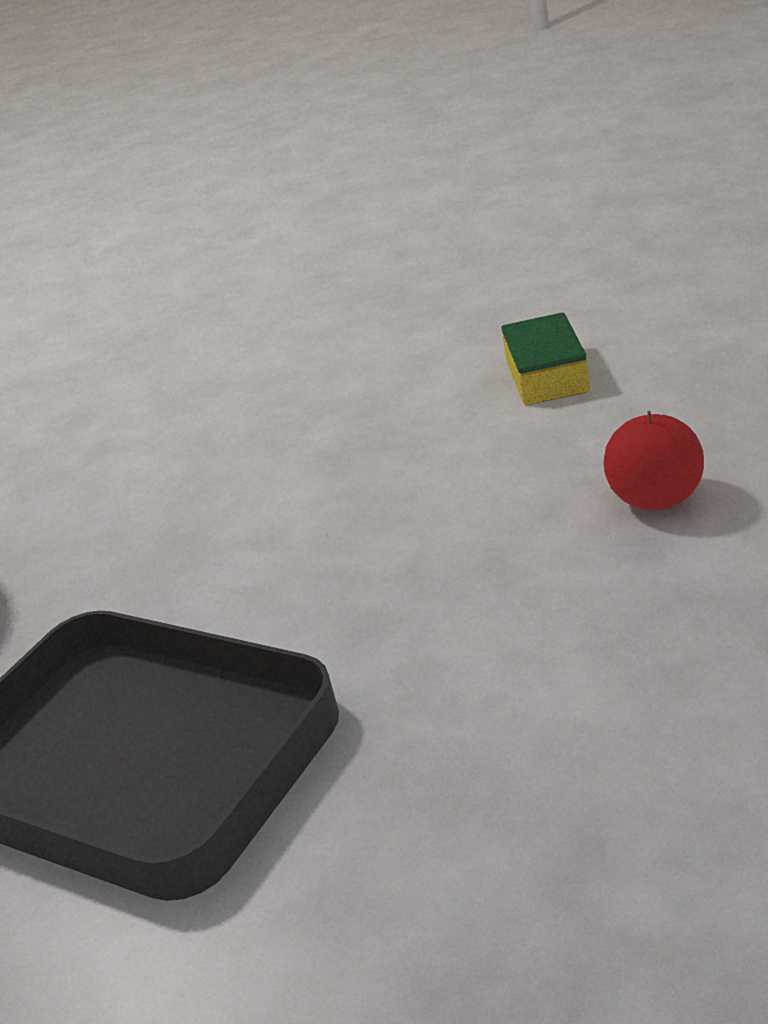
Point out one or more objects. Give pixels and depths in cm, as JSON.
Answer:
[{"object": "sponge", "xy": [545, 358], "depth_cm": 116.3}]

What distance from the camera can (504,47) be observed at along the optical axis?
2213mm

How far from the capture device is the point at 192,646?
3.081ft

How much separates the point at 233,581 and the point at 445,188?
2.742ft

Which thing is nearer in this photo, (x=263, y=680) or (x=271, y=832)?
(x=271, y=832)

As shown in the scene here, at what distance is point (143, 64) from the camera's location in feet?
8.613

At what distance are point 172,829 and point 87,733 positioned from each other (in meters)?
0.127

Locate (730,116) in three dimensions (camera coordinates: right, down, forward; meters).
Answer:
(0.456, -0.521, 1.714)

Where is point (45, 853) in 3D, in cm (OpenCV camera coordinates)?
(-21.1, 21.3, 81.0)

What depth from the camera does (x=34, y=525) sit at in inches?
45.92

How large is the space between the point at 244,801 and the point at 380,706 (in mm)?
131

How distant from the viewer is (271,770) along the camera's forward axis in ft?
2.643

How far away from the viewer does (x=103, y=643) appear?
3.243 ft

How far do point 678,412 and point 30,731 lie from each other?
0.592 meters

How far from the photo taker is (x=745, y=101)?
1752mm

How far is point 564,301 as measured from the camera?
134.4 centimetres

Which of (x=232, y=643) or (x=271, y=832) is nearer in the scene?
(x=271, y=832)

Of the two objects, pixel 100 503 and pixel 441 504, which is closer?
pixel 441 504
